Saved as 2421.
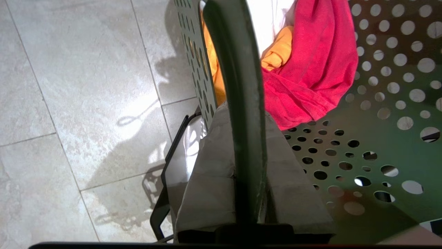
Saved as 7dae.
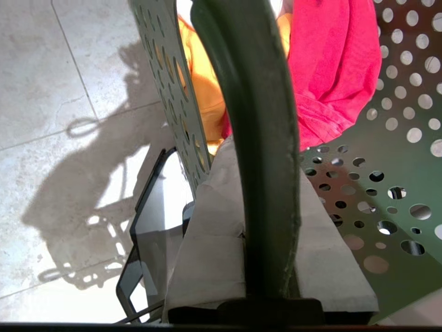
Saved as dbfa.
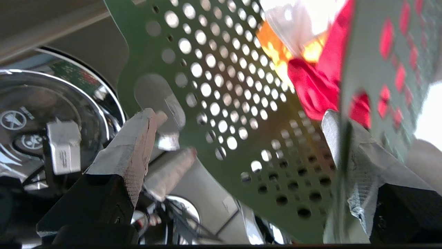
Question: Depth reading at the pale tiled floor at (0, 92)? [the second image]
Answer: 69.9 centimetres.

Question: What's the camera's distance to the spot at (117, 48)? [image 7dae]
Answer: 72.8 centimetres.

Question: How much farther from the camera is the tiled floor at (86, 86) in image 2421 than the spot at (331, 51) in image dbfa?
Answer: 41.9 centimetres.

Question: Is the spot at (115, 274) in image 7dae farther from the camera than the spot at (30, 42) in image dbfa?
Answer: Yes.

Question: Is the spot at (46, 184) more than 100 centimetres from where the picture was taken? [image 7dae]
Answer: No.

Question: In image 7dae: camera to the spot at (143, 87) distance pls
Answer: 75.0 centimetres.

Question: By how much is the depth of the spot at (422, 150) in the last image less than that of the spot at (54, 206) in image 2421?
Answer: 32.4 centimetres.

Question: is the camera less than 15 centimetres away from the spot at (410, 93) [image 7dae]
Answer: No.

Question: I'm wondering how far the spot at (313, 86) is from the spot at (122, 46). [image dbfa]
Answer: 68.9 centimetres.

